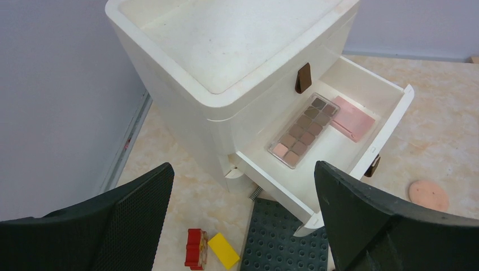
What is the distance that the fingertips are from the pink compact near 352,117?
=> ~309 mm.
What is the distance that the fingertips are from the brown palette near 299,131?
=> ~254 mm.
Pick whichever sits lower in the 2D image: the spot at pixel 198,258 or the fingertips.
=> The spot at pixel 198,258.
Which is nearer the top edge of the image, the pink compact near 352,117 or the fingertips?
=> The pink compact near 352,117.
